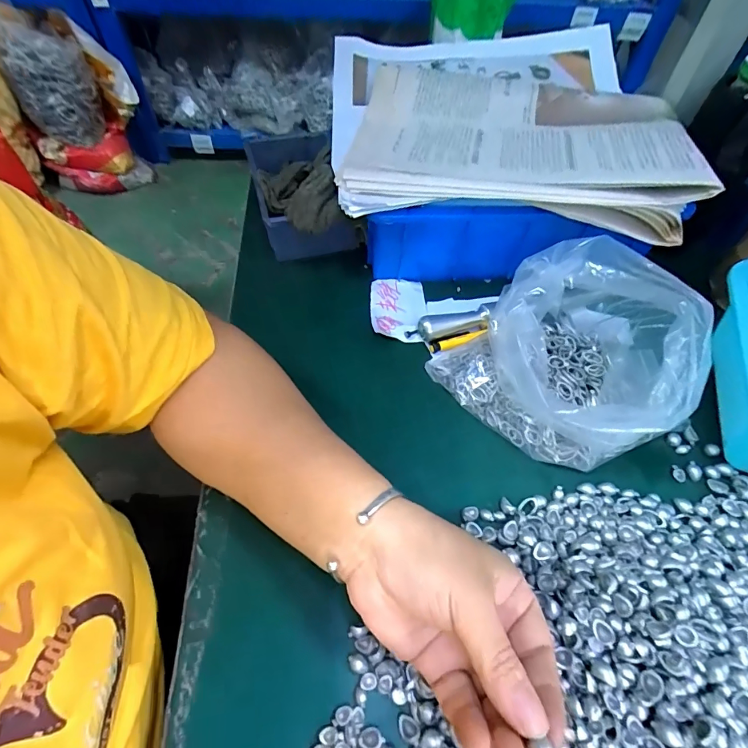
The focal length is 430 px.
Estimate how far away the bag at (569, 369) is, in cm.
31.7
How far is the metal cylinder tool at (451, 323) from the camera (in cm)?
37.8
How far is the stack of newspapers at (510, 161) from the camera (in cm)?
38.6
